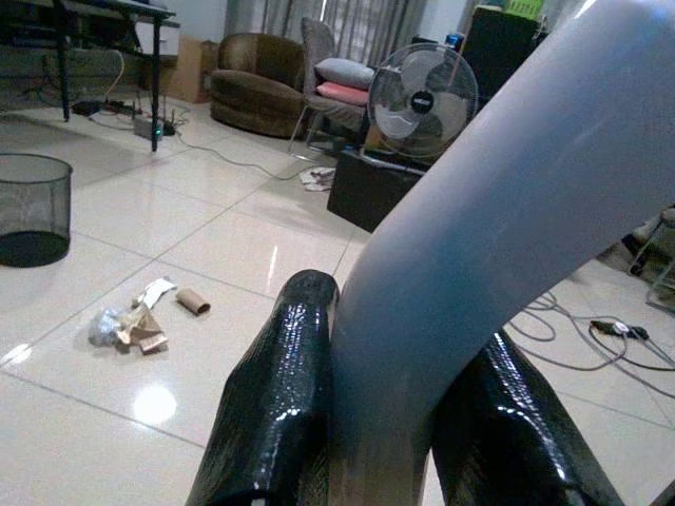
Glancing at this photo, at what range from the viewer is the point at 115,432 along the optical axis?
756 millimetres

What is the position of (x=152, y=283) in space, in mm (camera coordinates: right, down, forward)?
(-499, 94, 1156)

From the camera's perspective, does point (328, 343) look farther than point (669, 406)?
No

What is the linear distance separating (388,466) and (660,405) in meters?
1.51

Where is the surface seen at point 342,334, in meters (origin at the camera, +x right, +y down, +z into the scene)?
(0.001, 0.014, 0.070)

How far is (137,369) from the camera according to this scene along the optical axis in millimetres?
888

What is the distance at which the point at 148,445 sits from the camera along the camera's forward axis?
751 millimetres

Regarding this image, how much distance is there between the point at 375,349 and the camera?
6.3 cm

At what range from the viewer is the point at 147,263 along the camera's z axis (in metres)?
1.23

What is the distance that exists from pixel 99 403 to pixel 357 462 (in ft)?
2.93

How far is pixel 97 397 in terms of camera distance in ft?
2.65

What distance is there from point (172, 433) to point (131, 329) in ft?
0.89

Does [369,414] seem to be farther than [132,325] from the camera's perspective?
No

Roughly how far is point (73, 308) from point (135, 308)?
0.13 m

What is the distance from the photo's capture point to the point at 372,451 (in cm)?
7.1

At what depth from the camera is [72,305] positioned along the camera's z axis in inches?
39.66

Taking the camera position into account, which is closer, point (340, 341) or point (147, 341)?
point (340, 341)

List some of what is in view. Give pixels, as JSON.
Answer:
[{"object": "fan", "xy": [412, 101]}]
